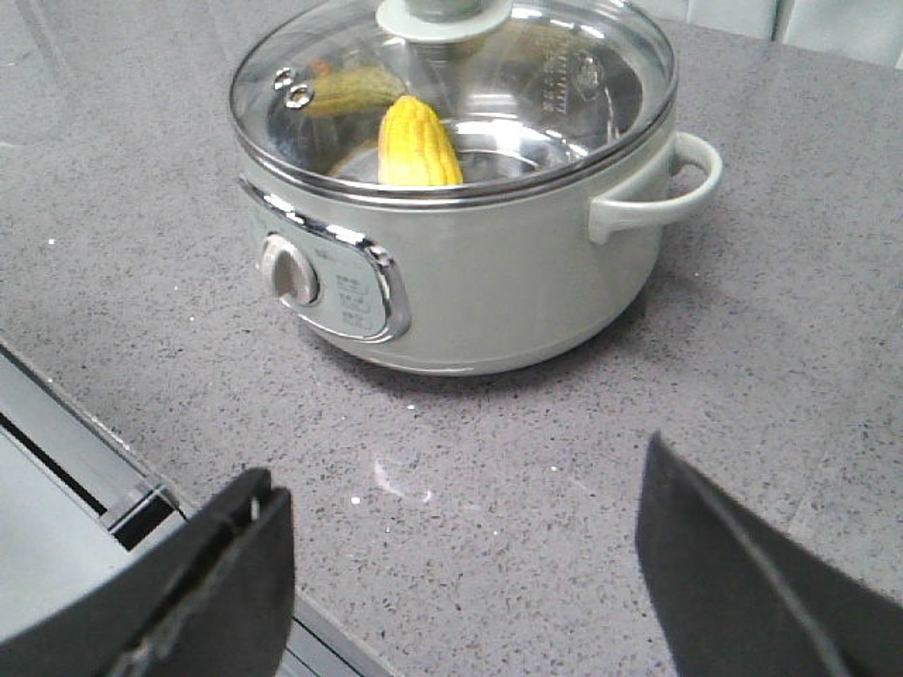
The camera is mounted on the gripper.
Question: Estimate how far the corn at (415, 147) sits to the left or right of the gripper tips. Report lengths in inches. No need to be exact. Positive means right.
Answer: -1

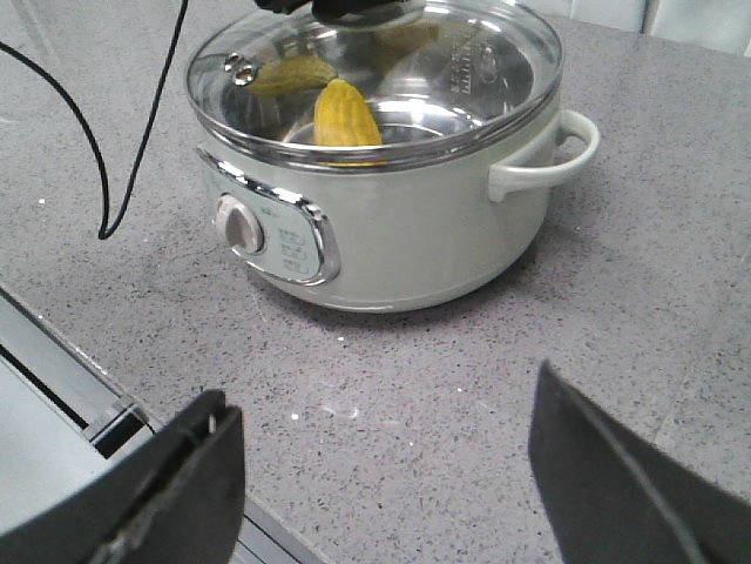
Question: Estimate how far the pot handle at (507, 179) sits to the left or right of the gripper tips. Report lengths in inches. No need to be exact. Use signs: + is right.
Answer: 3

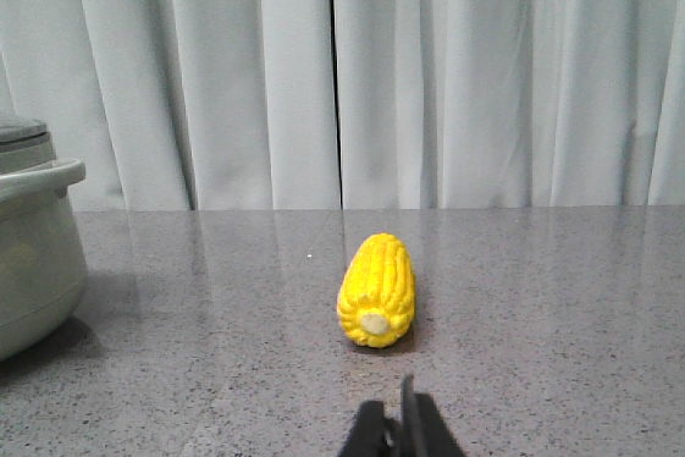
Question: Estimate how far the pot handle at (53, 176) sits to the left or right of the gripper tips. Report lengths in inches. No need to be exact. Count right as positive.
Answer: -8

